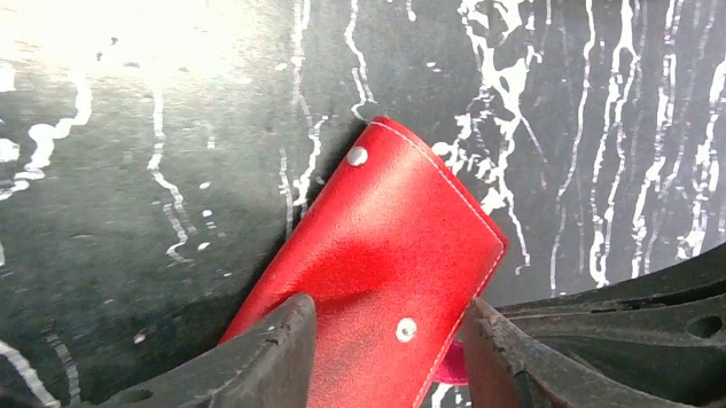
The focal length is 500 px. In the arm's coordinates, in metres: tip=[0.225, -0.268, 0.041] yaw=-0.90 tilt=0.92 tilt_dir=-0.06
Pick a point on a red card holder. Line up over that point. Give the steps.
Red card holder: at (390, 253)
Going straight down, the gripper lands at: (357, 294)
Gap right in the image ~ 0.012 m
Gap up in the image ~ 0.011 m
Image right, in the arm's axes = (cos(yaw), sin(yaw)) = (cos(-0.90), sin(-0.90)) = (0.622, -0.783)
Image up, in the arm's axes = (-sin(yaw), cos(yaw)) = (0.783, 0.622)
Move = gap right * image right + gap up * image up = 0.012 * (0.622, -0.783) + 0.011 * (0.783, 0.622) = (0.016, -0.003) m
Goal = tip + move = (0.225, -0.268) + (0.016, -0.003) = (0.241, -0.271) m
Length of the move = sqrt(0.016**2 + (-0.003)**2) = 0.016 m
Lined up already (within 0.02 m)? 0.016 < 0.02, so yes
